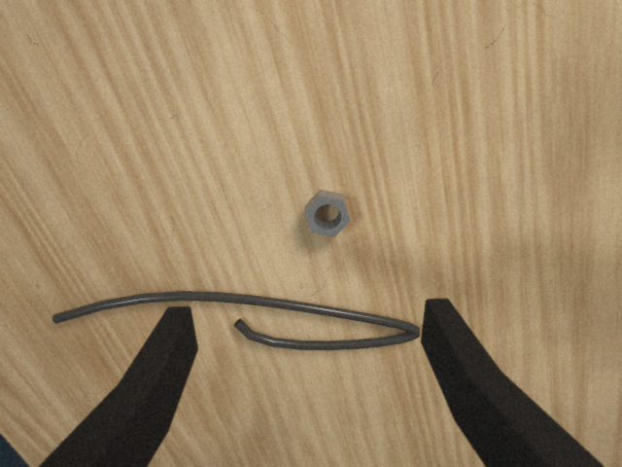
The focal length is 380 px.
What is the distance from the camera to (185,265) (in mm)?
202

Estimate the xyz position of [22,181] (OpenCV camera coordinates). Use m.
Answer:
(-0.136, -0.025, 0.181)

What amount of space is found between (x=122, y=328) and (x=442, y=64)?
21.3 centimetres

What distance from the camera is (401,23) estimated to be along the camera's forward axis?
0.518 ft

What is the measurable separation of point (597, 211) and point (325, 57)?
0.156m

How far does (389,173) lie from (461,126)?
0.125 ft

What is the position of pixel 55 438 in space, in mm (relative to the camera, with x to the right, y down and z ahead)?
(-168, 135, 253)

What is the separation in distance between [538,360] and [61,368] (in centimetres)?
28.8

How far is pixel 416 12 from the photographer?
0.156 meters

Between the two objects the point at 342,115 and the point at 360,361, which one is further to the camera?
the point at 360,361

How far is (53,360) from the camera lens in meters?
0.226

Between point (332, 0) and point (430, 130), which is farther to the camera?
point (430, 130)

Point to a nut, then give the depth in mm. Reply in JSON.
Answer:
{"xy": [329, 225], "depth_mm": 189}

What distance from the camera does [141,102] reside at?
0.168 m

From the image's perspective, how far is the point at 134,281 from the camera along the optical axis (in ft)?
0.673

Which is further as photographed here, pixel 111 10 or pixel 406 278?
pixel 406 278

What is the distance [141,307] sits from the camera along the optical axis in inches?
8.35

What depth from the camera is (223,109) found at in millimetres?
170
